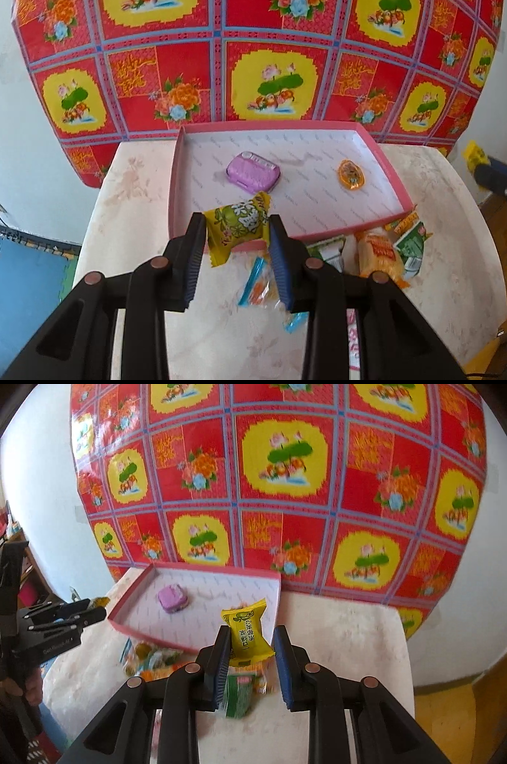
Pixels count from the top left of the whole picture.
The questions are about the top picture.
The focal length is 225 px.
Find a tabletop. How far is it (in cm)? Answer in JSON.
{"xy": [129, 205], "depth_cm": 23.7}
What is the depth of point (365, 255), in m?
0.165
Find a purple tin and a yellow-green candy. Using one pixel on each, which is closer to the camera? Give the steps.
Purple tin: at (253, 172), depth ≈ 25.6 cm
Yellow-green candy: at (237, 227), depth ≈ 11.1 cm
Compare the depths: 11.1 < 25.6
Answer: yellow-green candy
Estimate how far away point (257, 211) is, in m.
0.115
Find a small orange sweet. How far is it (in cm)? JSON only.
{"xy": [352, 175], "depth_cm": 25.6}
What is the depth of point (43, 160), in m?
0.344
